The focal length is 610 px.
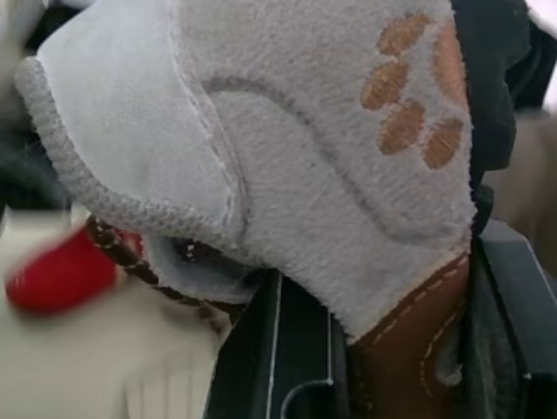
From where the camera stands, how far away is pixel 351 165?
0.07 m

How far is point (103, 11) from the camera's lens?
0.09 metres

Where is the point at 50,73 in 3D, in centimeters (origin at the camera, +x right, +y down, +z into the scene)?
(-3.2, -1.9, 8.9)

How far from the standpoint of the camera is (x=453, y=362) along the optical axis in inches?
3.13

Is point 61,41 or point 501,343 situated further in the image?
point 61,41

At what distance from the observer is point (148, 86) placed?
80mm

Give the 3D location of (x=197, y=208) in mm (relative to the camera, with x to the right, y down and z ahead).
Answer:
(-10, 0, 75)

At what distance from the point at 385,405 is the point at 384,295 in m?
0.02

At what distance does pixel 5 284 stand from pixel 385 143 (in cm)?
53.9

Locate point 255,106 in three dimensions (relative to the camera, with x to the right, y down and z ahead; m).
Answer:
(-0.003, -0.013, 0.075)

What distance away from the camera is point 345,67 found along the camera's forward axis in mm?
73

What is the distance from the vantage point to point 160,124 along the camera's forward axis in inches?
3.10

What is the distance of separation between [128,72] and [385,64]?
0.03 meters

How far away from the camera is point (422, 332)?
76 mm

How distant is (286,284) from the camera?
76 millimetres

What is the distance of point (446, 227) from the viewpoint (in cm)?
7.3

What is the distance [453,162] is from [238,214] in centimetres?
2.7

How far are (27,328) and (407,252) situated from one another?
0.49m
